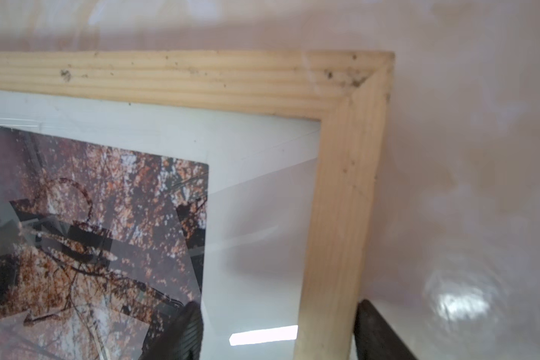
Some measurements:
Does the direction the gripper faces take it within 5 centimetres of the brown backing board at (129, 74)?
Answer: no
Along the approach direction, how far must the gripper still advance to reach the brown backing board at (129, 74), in cm? A rough figure will do. Spell it out.
Answer: five centimetres
